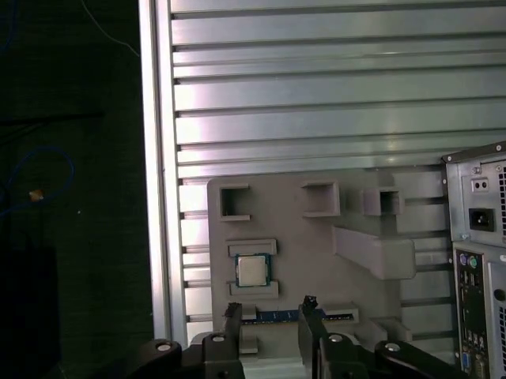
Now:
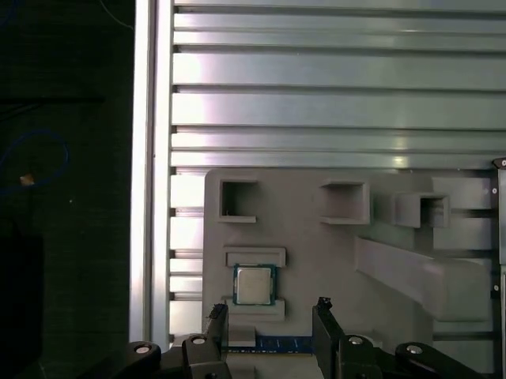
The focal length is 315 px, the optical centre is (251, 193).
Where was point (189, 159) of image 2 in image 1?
[193, 172]
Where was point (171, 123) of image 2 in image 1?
[177, 143]
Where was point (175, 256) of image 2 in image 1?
[187, 251]
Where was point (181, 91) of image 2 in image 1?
[183, 115]
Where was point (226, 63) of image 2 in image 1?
[219, 90]
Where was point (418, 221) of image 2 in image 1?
[379, 210]
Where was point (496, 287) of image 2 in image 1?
[450, 260]
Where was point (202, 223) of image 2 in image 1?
[207, 224]
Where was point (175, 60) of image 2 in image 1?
[176, 91]
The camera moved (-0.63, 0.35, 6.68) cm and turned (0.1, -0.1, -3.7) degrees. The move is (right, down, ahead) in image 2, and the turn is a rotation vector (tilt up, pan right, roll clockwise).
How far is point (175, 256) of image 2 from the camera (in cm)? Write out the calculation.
In image 1: (187, 251)
Lens distortion: small
Without the rotation = (187, 251) rotated by (-0.1, 0.1, 3.7) degrees = (184, 247)
Shift in x = 184 - 175 = 9 px, too small to triangulate
Depth by eye ≈ 30.2 cm
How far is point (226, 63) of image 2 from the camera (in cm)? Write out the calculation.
In image 1: (219, 90)
Lens distortion: small
Without the rotation = (219, 90) rotated by (-0.1, 0.1, 3.7) degrees = (226, 89)
Shift in y = 89 - 63 = 26 px
Pixels from centre = 89 - 193 = -104 px
Depth = (focal length * move down - pixels from centre * move ahead) / shift = (315 * 0.35 - (-104) * 6.68) / 26 = (110.25 - (-694.72)) / 26 = 804.97 / 26 = 31.0 cm
